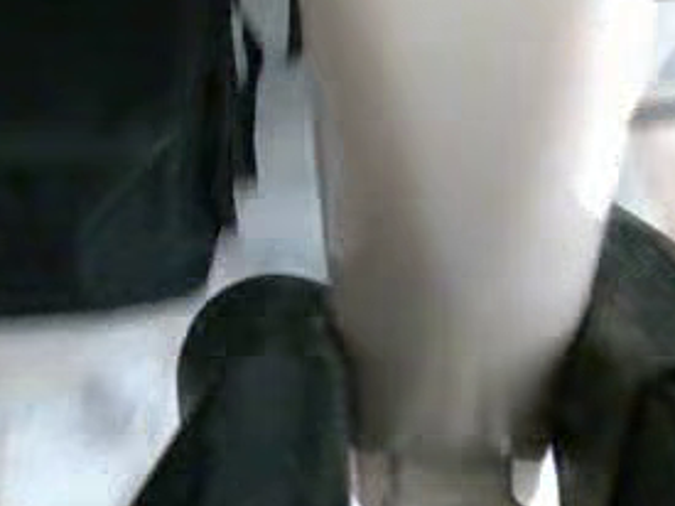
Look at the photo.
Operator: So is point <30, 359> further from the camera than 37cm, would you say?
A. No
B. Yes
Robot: B. Yes
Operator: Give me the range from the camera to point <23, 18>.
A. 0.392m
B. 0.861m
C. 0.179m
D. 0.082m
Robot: B. 0.861m
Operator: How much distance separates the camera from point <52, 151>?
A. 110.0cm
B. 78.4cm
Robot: B. 78.4cm
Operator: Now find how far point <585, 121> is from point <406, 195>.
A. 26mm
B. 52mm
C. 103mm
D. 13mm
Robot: D. 13mm
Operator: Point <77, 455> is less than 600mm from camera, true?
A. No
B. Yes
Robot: A. No
